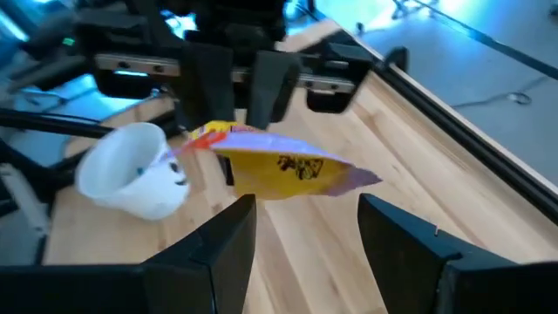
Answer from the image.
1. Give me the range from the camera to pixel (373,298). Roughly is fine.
Around 35 cm
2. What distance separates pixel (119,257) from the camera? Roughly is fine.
Around 47 cm
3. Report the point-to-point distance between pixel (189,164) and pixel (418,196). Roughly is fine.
Around 41 cm
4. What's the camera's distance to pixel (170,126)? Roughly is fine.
Around 61 cm
